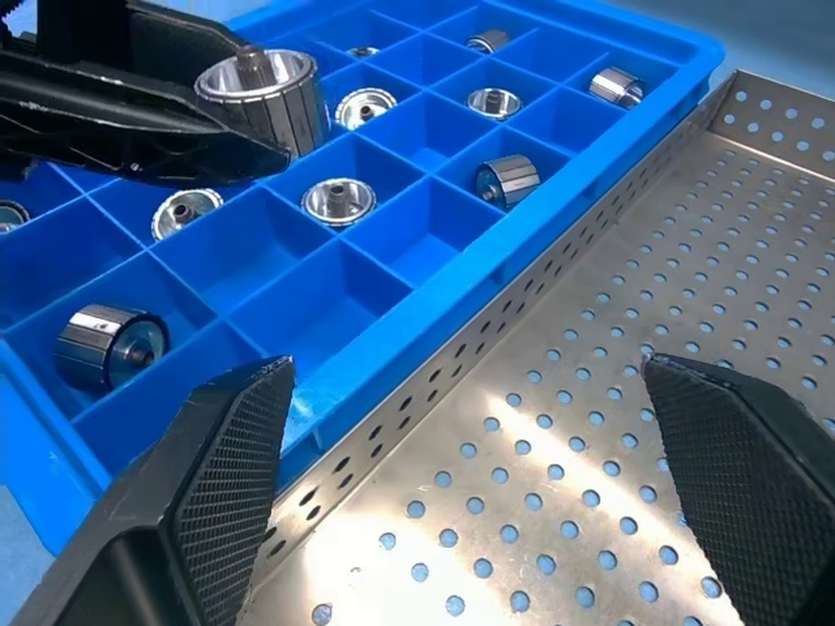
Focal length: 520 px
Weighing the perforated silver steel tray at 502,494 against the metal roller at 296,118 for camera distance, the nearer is the metal roller.
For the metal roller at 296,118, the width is 35 mm.
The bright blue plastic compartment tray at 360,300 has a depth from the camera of 236 mm.
